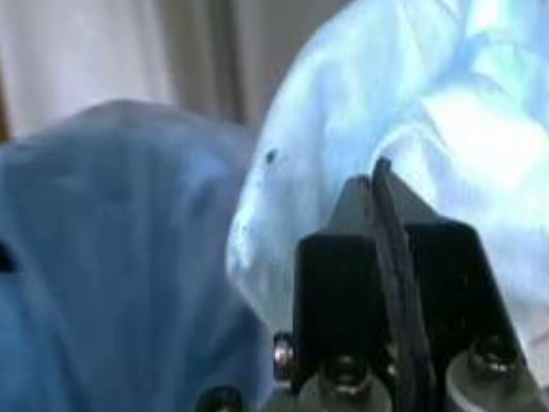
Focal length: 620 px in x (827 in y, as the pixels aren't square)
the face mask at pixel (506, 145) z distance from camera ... 0.149 metres
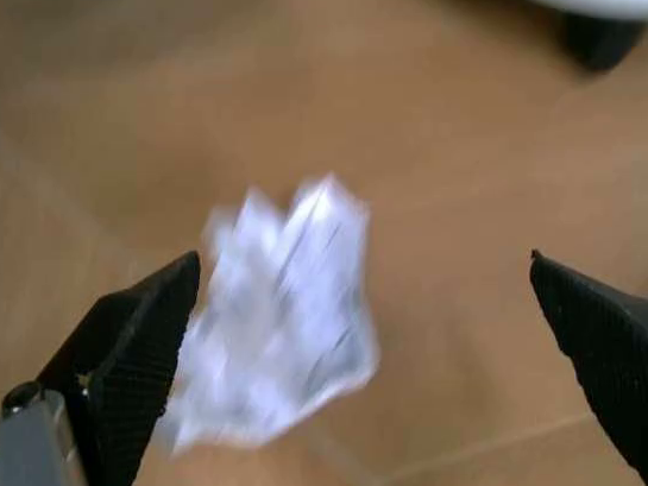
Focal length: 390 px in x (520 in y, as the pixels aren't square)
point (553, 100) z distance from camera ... 0.343 metres
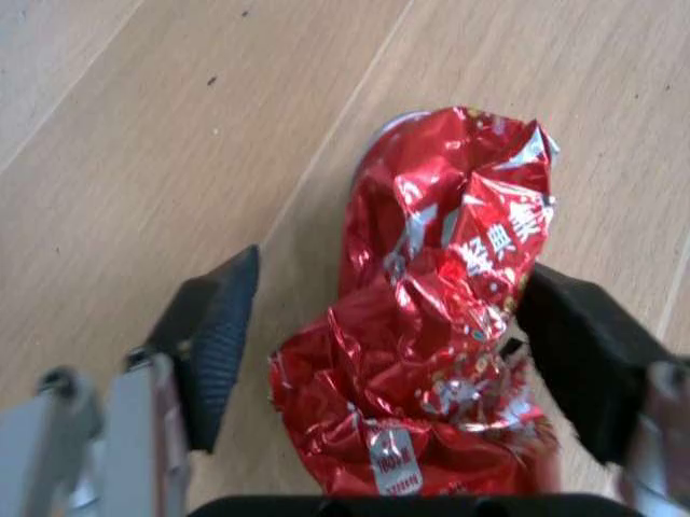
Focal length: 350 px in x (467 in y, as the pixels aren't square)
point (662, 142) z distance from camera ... 0.149 metres
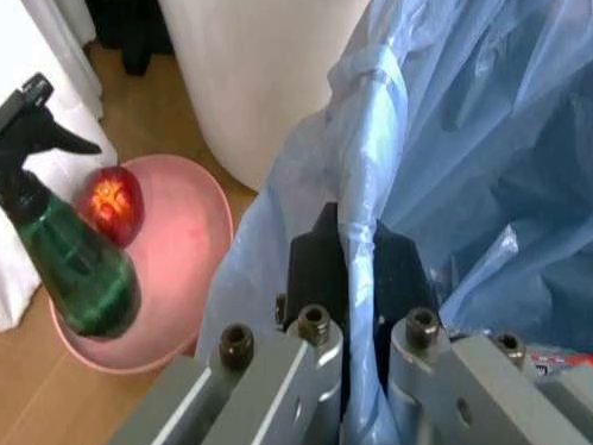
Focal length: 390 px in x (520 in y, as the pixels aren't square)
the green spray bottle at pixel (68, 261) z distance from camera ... 0.353 metres
